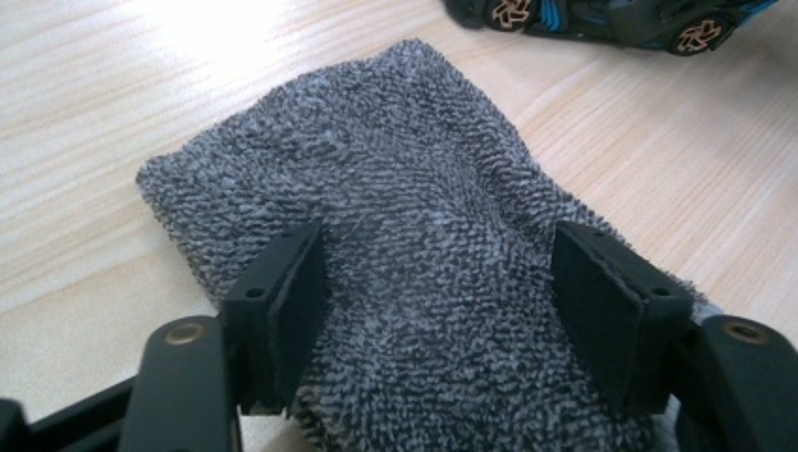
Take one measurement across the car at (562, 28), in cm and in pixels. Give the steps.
Physical size ≈ 12.2 cm
Edges: (465, 28), (738, 28)
Size in pixels = 738 - 465 = 273 px
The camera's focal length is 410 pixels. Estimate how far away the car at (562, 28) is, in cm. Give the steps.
Depth = focal length * physical size / size in pixels = 410 * 12.2 / 273 = 18.3 cm
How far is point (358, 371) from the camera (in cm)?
8.8
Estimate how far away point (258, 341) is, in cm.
6.7
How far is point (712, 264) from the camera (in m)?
0.142
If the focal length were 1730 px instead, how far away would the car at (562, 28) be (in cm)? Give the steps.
Depth = focal length * physical size / size in pixels = 1730 * 12.2 / 273 = 77.3 cm
